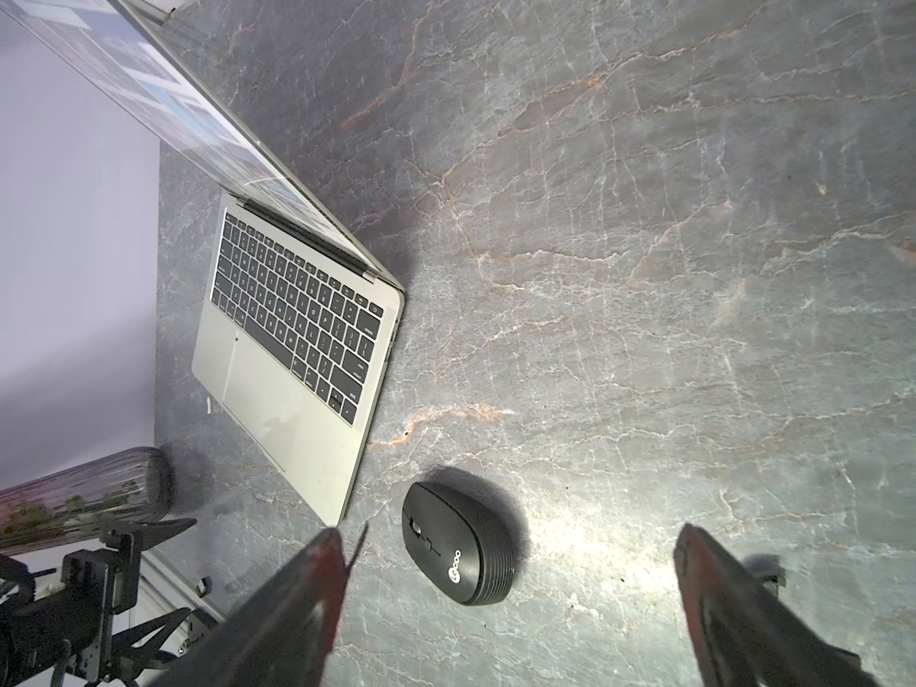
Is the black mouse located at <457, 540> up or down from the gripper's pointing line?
down
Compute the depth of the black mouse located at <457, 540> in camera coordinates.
25.0 cm
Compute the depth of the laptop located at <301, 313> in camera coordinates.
37.0 cm
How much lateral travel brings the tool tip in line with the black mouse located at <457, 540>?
3.4 cm left
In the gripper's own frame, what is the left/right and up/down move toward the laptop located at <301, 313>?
20.2 cm left and 6.1 cm down
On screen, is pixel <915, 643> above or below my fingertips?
below
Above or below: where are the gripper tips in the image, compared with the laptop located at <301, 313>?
below
